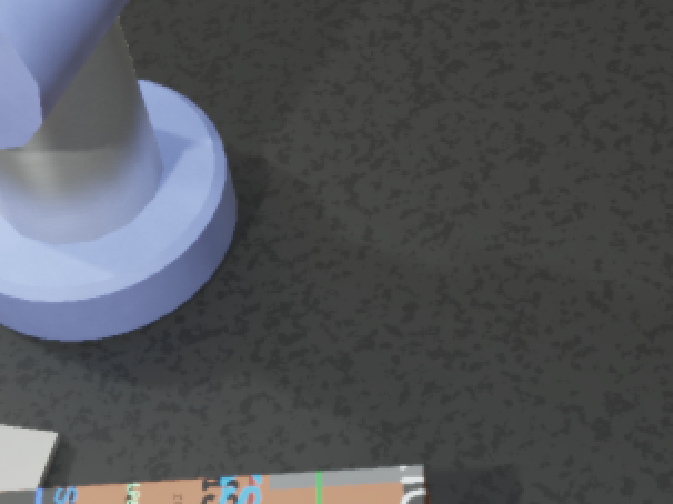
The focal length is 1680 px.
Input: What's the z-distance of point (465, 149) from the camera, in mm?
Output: About 727 millimetres.
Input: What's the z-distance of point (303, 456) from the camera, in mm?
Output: About 643 millimetres.
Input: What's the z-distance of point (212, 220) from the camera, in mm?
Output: About 682 millimetres.
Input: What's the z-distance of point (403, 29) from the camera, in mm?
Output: About 776 millimetres.
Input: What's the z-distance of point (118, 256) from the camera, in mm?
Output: About 669 millimetres.
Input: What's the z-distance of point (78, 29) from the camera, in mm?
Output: About 576 millimetres.
